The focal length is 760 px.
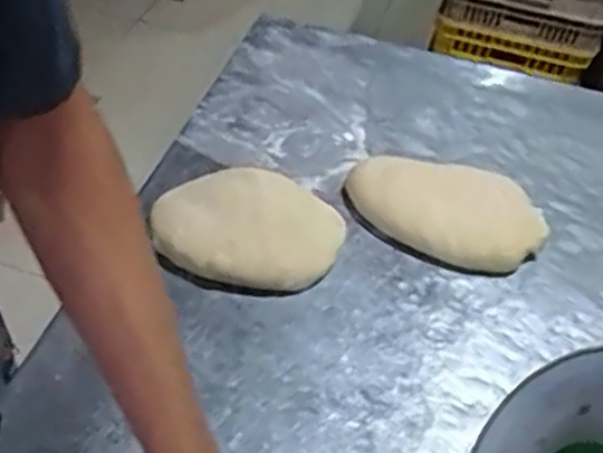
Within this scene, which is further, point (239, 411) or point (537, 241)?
point (537, 241)

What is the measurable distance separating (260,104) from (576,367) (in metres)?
0.520

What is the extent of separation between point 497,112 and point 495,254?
0.283m

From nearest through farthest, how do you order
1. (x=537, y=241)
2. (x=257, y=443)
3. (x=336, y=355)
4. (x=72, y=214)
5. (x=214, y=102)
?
(x=72, y=214) < (x=257, y=443) < (x=336, y=355) < (x=537, y=241) < (x=214, y=102)

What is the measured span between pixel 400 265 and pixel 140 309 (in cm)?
39.2

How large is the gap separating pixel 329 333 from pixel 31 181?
34.8 cm

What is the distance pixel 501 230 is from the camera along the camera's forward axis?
0.766 m

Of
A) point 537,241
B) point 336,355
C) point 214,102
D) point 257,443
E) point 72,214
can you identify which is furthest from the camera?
point 214,102

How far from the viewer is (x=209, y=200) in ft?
2.482

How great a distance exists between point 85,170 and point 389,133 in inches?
21.30

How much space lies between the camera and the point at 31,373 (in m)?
0.629

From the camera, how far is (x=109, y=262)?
425mm

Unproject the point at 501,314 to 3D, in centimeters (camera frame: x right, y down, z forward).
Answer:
(18.8, 8.4, 73.6)

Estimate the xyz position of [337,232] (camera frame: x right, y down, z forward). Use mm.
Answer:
(36, 6, 770)

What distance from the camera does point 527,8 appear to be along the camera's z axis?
1.863 m

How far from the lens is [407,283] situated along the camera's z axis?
748 mm

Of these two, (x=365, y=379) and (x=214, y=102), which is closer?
(x=365, y=379)

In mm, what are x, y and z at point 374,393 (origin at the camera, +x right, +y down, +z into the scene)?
(63, 145, 662)

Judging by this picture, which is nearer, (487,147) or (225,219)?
(225,219)

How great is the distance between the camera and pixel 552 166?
0.912 meters

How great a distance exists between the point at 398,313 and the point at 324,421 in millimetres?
140

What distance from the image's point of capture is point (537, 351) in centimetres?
71.6

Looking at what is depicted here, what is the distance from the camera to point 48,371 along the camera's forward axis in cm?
63.1
